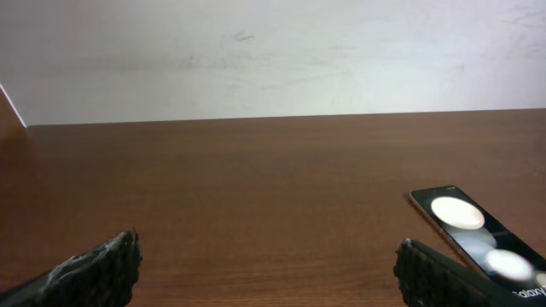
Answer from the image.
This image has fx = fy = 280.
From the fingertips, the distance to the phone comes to thirty-one centimetres.
